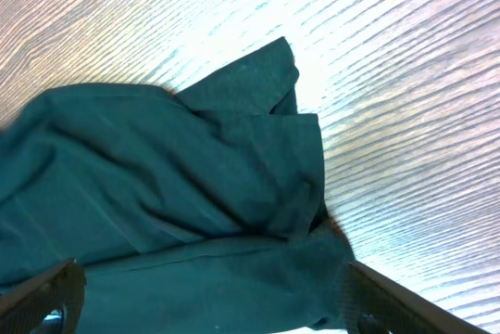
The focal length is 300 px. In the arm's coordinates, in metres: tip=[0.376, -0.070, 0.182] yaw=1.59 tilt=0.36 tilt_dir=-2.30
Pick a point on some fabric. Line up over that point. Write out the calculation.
Fabric: pixel (143, 181)
Spot straight below the gripper: (265, 167)
Gap right in the image ~ -0.122 m
Gap up in the image ~ -0.021 m
Image right, in the arm's axes = (cos(yaw), sin(yaw)) = (cos(1.59), sin(1.59)) = (-0.019, 1.000)
Image up, in the arm's axes = (-sin(yaw), cos(yaw)) = (-1.000, -0.019)
Move = gap right * image right + gap up * image up = -0.122 * (-0.019, 1.000) + (-0.021) * (-1.000, -0.019) = (0.023, -0.122) m
Target = tip + move = (0.376, -0.070) + (0.023, -0.122) = (0.399, -0.192) m
Distance to move = sqrt(0.023**2 + (-0.122)**2) = 0.124 m
Lined up to begin with (within 0.02 m)? 0.124 >= 0.02, so no
